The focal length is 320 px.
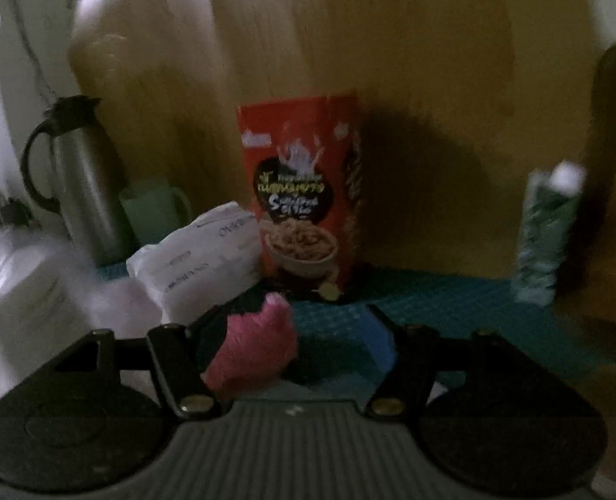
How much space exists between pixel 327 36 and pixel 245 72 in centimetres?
9.7

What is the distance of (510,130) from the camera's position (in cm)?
21.5

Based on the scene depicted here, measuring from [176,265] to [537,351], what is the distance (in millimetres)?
320

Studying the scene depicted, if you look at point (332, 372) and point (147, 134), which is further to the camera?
point (147, 134)

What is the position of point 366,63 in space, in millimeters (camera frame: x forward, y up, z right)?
(243, 163, 52)

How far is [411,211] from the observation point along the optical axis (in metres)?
0.29

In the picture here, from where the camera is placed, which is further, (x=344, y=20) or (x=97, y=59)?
(x=97, y=59)

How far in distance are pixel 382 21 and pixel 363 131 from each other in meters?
0.10

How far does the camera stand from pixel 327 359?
0.827ft

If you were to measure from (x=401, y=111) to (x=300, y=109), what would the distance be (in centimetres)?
9.7

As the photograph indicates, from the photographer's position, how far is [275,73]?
0.28 meters

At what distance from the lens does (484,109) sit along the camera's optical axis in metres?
0.22

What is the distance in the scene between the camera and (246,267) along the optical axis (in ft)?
0.99

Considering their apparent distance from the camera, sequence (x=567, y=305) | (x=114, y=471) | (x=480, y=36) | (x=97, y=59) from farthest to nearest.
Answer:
(x=97, y=59) → (x=567, y=305) → (x=480, y=36) → (x=114, y=471)

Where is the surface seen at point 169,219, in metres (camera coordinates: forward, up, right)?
(0.413, 0.042, -0.192)

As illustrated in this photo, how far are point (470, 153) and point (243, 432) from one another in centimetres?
27.0

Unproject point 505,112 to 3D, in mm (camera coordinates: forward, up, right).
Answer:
(210, 112, 165)

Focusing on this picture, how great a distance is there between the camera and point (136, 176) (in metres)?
0.43

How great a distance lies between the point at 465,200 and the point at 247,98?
24.1 centimetres

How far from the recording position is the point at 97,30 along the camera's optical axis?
0.33m

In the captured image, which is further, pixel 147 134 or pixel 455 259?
pixel 147 134

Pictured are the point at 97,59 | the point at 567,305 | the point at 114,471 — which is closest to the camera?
the point at 114,471

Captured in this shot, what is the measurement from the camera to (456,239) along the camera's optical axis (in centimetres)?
28.1
